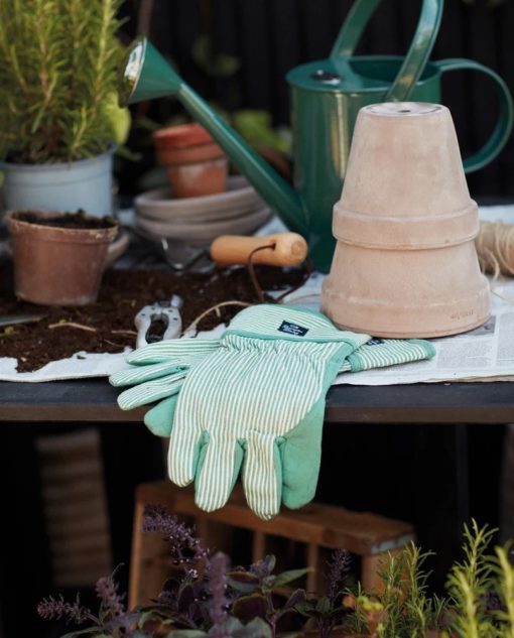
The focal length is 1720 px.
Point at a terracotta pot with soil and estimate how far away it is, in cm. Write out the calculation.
Location: (58, 255)
Endpoints: (13, 258), (106, 252)
Apparent size = sqrt((106 - 13)**2 + (258 - 252)**2) = 93 px
Real size ~ 9.6 cm
Depth = focal length * real size / apparent size = 1720 * 9.6 / 93 = 177.5 cm
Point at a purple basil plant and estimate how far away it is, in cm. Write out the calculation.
Location: (205, 596)
Endpoints: (41, 602), (341, 590)
Apparent size = sqrt((341 - 41)**2 + (602 - 590)**2) = 300 px
Real size ~ 25.7 cm
Depth = focal length * real size / apparent size = 1720 * 25.7 / 300 = 147.3 cm
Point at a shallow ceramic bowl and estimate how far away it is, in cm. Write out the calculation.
Location: (205, 228)
Endpoints: (136, 227), (268, 219)
Apparent size = sqrt((268 - 136)**2 + (227 - 219)**2) = 132 px
Real size ~ 14.9 cm
Depth = focal length * real size / apparent size = 1720 * 14.9 / 132 = 194.2 cm
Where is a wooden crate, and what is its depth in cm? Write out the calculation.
Location: (262, 533)
Endpoints: (133, 535), (413, 533)
Apparent size = sqrt((413 - 133)**2 + (535 - 533)**2) = 280 px
Real size ~ 30.0 cm
Depth = focal length * real size / apparent size = 1720 * 30.0 / 280 = 184.3 cm
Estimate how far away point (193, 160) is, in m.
1.96
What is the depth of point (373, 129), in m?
1.59
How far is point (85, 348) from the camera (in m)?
1.67
